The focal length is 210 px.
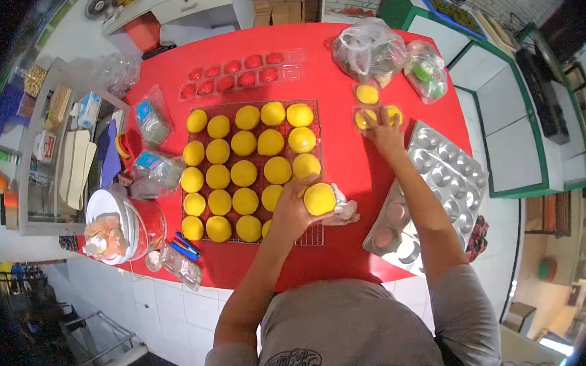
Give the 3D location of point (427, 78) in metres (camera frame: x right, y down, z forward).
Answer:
(0.423, -0.336, 0.497)

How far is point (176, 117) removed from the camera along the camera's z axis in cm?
58.4

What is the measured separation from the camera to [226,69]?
597mm

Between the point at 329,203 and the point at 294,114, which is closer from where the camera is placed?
the point at 329,203

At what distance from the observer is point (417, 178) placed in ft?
1.211

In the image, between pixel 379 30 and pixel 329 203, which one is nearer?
pixel 329 203

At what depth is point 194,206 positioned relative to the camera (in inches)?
20.31

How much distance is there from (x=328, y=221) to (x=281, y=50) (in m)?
0.573

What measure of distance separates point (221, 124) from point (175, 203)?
26.5 cm

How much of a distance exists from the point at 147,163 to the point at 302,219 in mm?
456

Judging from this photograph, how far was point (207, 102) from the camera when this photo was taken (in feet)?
1.909

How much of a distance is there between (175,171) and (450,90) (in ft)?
3.213

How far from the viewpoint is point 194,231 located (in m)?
0.513

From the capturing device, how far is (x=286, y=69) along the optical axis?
0.581m

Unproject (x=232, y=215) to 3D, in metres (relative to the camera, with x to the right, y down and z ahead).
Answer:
(-0.166, 0.087, 0.550)

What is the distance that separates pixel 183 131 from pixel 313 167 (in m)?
0.414

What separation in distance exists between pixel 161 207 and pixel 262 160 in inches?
13.32

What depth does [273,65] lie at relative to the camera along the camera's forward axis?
586 mm

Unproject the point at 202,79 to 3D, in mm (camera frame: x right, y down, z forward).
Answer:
(-310, -354, 601)

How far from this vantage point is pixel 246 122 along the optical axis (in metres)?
0.537

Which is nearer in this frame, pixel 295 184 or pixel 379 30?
pixel 295 184
